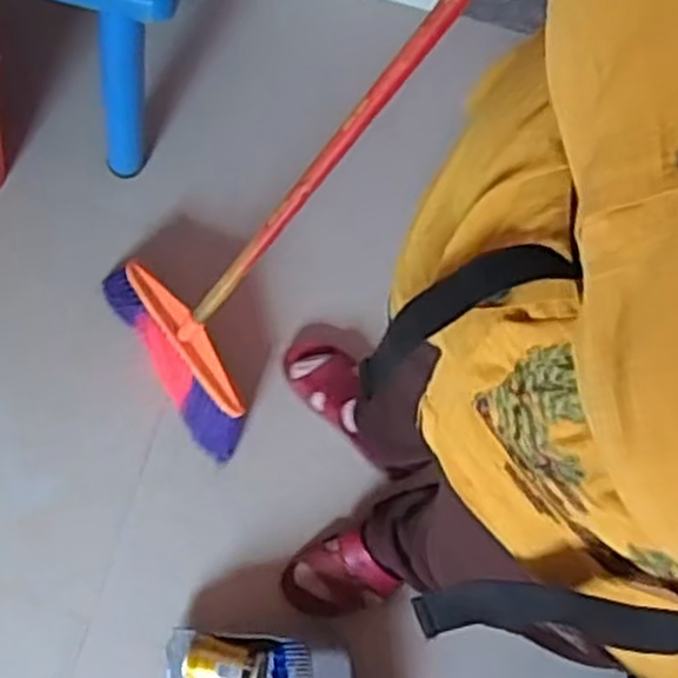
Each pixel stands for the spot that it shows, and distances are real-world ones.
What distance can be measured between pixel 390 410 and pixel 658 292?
100.3 cm

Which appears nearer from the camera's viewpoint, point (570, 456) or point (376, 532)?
point (570, 456)

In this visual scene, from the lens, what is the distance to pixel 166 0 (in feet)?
2.904

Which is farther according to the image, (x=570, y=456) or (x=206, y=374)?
(x=206, y=374)

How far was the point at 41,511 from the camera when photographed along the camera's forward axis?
1152 millimetres

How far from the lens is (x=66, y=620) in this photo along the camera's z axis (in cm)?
117.2

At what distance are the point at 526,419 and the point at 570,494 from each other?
0.116 ft

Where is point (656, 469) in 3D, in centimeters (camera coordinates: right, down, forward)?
(8.4, 3.5, 25.6)

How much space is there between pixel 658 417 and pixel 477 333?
0.447ft

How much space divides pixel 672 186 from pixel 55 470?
1.112 meters

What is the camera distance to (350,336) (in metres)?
1.324

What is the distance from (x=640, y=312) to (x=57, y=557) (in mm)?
1083

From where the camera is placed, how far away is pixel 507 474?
46.9 centimetres

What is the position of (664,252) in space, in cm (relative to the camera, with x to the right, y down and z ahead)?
(8.6, -2.4, 25.3)

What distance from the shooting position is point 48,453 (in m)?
1.222

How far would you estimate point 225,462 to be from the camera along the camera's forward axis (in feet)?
4.124

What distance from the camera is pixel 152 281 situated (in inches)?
47.76

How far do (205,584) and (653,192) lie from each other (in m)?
1.084

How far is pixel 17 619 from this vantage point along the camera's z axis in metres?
1.148

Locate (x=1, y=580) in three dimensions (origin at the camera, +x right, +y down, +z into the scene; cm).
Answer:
(-48.9, 35.2, 113.6)
